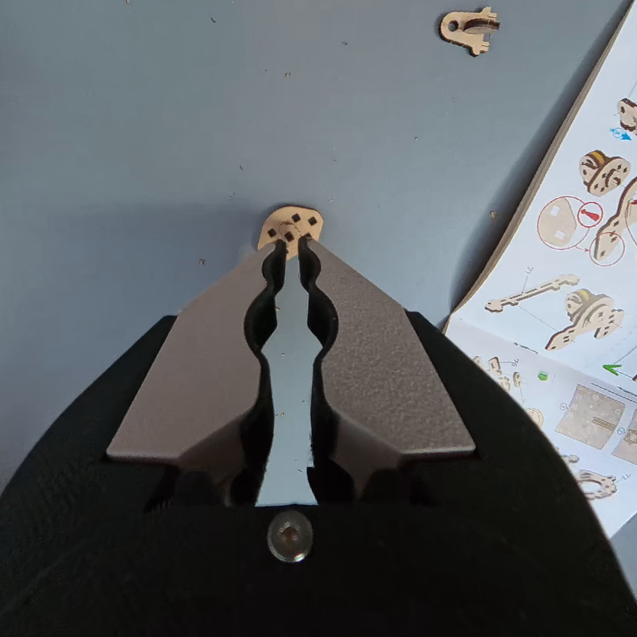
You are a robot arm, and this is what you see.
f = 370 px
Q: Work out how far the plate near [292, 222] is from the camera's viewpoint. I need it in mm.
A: About 164 millimeters
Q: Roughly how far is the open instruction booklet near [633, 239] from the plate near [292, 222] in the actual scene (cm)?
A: About 14.4 centimeters
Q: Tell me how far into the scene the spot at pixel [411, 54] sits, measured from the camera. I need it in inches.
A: About 5.6 inches
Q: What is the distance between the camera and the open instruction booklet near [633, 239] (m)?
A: About 0.163 meters
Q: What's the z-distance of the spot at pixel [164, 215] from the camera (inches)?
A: About 6.4 inches
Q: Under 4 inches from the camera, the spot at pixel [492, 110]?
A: No
